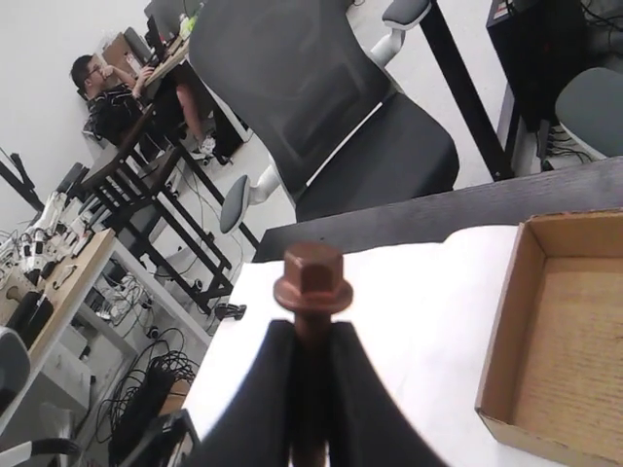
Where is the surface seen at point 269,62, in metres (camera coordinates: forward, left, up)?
(1.105, 0.104, 0.333)

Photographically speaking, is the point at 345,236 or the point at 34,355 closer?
the point at 345,236

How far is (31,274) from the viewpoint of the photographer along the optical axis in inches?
46.91

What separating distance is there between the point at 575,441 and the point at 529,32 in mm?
1357

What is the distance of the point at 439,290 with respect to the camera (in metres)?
0.477

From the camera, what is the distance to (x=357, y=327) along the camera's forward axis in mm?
509

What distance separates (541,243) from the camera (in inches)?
16.02

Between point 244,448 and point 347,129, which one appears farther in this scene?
point 347,129

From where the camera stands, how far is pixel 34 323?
0.998 metres

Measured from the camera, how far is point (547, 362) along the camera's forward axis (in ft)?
1.209

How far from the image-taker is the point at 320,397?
0.102 meters

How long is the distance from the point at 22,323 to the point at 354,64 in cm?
89.8

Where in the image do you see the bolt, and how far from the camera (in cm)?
(309, 277), 9.6 cm

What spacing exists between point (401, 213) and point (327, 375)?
501mm

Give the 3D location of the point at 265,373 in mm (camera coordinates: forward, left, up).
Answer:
(96, 10, -31)

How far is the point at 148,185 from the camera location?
1793 millimetres

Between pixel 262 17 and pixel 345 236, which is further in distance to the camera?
pixel 262 17

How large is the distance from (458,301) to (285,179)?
794 millimetres
